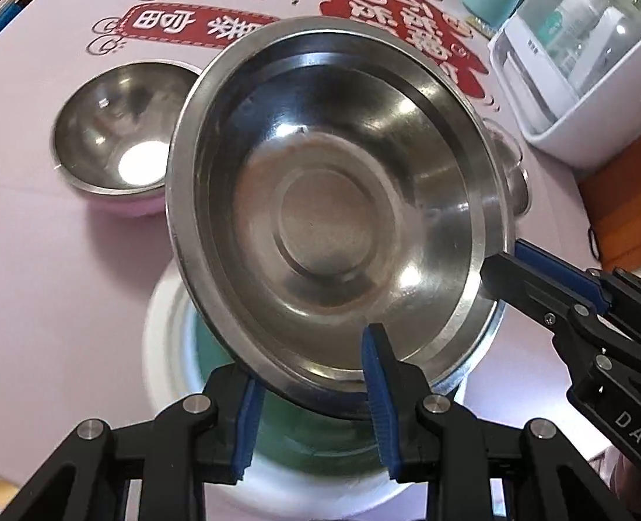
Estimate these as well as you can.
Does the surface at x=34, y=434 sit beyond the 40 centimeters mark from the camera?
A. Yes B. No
B
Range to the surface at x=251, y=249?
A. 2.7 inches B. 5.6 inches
B
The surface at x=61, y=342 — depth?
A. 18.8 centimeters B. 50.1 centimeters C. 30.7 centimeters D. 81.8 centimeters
A
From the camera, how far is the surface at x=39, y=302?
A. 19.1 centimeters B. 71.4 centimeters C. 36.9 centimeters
A
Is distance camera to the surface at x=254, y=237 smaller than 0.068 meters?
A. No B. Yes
A
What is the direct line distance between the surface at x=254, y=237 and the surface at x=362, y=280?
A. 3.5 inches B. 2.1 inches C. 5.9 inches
B
